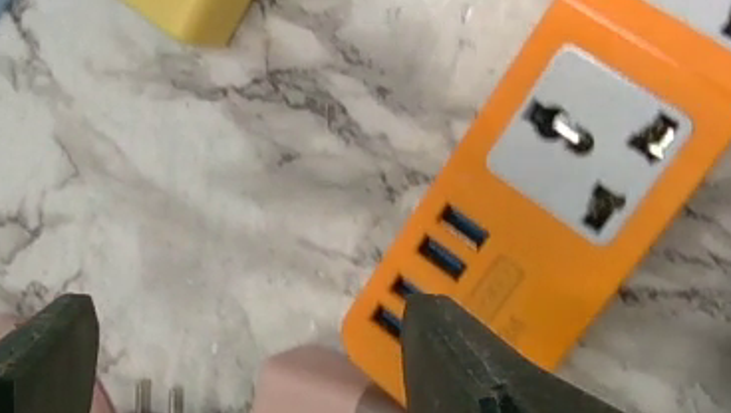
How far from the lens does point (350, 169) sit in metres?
0.253

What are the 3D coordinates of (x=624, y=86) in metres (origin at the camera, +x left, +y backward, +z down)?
(-0.056, -0.193, -0.026)

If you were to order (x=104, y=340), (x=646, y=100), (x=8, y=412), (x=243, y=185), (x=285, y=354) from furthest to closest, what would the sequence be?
(x=104, y=340) > (x=243, y=185) > (x=285, y=354) > (x=646, y=100) > (x=8, y=412)

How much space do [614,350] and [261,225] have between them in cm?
10.8

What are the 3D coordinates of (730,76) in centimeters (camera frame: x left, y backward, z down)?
(-7.5, -18.4, -2.7)

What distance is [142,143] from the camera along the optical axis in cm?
28.2

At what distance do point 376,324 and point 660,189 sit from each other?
7.5cm

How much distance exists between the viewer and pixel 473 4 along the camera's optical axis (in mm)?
236

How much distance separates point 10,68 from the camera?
11.92 inches

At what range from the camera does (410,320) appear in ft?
0.479

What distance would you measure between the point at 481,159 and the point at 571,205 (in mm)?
23

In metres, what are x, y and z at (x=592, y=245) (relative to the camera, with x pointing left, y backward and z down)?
(-0.050, -0.198, 0.009)

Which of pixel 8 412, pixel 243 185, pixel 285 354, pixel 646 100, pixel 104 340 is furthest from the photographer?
pixel 104 340

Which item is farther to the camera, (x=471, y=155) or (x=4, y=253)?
(x=4, y=253)

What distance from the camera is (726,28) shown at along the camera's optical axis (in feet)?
0.605

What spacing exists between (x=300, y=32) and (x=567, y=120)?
9.2 centimetres

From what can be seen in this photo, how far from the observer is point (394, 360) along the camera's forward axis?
219 millimetres

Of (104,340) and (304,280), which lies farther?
(104,340)

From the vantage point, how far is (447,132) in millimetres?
241

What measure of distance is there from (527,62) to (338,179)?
0.074 metres

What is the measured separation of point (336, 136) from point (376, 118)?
13 mm

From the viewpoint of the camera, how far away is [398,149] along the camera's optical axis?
0.247m
